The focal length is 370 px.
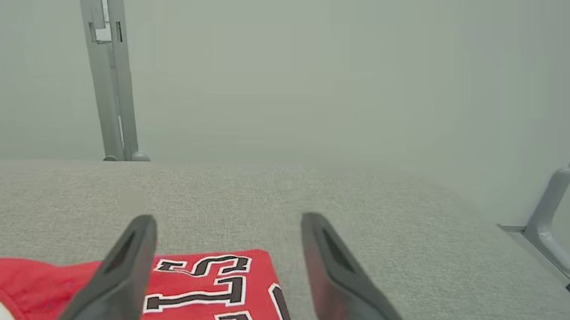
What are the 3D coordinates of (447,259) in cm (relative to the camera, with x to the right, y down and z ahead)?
(13.9, 8.7, 33.8)

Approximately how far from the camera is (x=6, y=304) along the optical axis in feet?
0.554

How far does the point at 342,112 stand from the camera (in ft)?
2.478

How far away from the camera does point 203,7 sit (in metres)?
0.620

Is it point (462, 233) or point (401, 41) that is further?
point (401, 41)

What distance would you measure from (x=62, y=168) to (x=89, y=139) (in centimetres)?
31.6

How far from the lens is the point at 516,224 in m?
0.996

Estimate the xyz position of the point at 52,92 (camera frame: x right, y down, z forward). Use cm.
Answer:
(-42.6, -12.9, 62.0)

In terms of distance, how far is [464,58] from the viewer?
0.755 metres

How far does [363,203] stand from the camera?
1.328ft

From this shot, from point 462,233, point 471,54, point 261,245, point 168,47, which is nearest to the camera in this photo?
point 261,245

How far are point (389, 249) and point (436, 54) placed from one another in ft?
1.694

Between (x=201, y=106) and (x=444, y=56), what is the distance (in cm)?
45.4

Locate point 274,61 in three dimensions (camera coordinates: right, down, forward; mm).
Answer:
(-21, -176, 684)

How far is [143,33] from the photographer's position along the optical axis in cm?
61.8

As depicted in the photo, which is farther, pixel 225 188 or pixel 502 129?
pixel 502 129

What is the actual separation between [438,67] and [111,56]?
0.597m

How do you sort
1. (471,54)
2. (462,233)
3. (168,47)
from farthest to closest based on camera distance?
(471,54) → (168,47) → (462,233)

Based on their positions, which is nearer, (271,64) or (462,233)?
(462,233)

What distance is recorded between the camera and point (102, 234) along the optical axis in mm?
284

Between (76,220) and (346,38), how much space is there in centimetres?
55.6

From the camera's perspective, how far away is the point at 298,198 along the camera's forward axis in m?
0.389

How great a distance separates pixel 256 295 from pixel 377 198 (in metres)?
0.235
